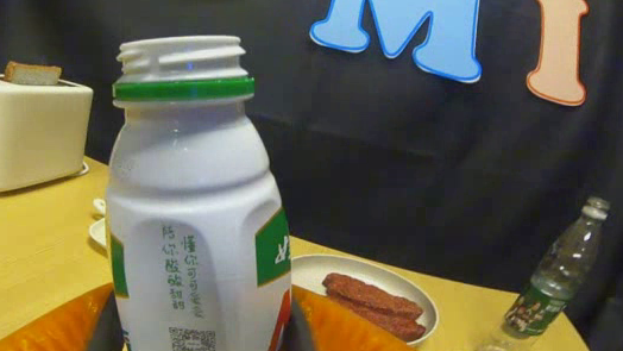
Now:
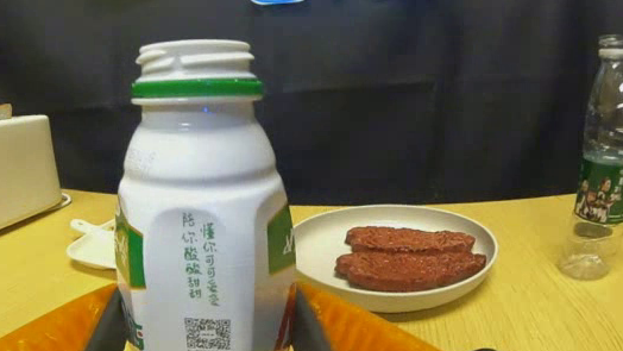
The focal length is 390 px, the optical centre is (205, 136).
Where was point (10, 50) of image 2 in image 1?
[65, 10]
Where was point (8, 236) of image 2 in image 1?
[30, 195]
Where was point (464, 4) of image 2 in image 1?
[497, 99]
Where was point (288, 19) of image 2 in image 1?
[337, 65]
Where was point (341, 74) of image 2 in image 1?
[365, 127]
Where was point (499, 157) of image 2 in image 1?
[472, 238]
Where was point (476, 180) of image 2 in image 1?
[444, 251]
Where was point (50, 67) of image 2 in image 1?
[100, 39]
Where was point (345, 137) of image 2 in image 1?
[346, 183]
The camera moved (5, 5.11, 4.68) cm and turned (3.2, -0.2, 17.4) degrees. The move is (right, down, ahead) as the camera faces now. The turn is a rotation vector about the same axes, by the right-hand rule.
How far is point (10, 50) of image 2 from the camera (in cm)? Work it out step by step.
Same point in image 1: (65, 10)
Lens distortion: too large to triangulate
Depth by eye ≈ 82.7 cm
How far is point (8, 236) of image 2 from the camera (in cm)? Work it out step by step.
Same point in image 1: (30, 195)
Lens distortion: too large to triangulate
Depth by eye ≈ 47.2 cm
